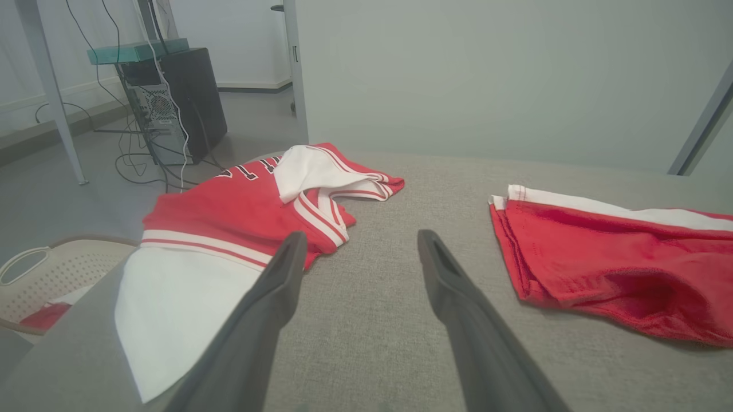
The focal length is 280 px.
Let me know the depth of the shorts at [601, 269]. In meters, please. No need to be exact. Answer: Roughly 0.20 m.
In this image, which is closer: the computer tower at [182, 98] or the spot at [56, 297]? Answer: The spot at [56, 297].
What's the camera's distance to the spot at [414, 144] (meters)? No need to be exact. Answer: Roughly 0.75 m.
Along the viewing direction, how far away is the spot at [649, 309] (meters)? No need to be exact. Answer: Roughly 0.19 m.
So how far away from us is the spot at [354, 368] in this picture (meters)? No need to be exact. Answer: Roughly 0.18 m.
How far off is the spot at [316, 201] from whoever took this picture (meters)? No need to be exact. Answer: Roughly 0.29 m.
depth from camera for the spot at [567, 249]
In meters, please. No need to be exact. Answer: Roughly 0.24 m.
